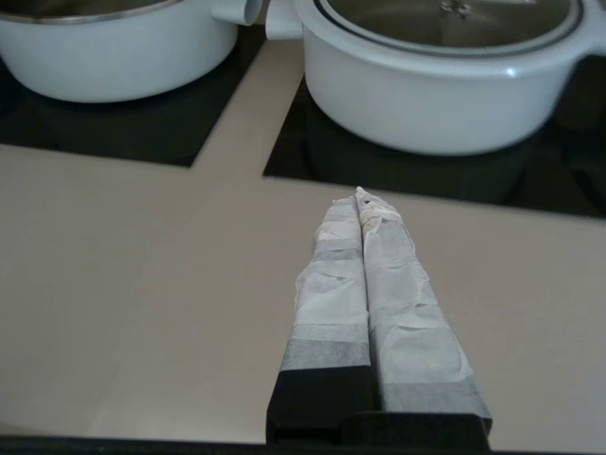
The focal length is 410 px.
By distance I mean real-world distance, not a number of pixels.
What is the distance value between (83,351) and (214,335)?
0.344 feet

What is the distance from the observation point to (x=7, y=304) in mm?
360

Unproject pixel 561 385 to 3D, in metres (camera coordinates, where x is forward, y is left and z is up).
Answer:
(0.280, -0.187, -0.114)

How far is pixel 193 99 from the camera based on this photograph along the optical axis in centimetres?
52.4

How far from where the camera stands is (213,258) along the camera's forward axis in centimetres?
37.5

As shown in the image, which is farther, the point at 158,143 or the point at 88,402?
the point at 158,143

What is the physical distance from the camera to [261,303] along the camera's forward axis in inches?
13.51

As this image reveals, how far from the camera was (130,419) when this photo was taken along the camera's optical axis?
0.296m

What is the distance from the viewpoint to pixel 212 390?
0.303 metres

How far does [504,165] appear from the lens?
412mm

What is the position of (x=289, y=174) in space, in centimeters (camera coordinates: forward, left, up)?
(42.9, 1.4, 5.5)

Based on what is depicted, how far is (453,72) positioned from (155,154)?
324 millimetres

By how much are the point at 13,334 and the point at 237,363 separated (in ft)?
0.617

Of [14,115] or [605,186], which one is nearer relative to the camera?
[605,186]

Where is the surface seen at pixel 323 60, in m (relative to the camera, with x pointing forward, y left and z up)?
(0.435, -0.023, 0.179)

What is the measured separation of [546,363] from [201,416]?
25.6 centimetres

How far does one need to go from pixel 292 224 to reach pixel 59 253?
0.725 feet

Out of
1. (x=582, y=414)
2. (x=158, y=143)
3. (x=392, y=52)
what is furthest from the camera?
(x=158, y=143)

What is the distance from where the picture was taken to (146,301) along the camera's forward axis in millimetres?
354

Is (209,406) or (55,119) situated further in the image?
(55,119)

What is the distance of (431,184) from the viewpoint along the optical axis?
40.5 cm

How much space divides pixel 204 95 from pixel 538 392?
0.481 meters

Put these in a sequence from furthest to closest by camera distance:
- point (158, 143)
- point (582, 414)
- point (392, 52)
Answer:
1. point (158, 143)
2. point (392, 52)
3. point (582, 414)
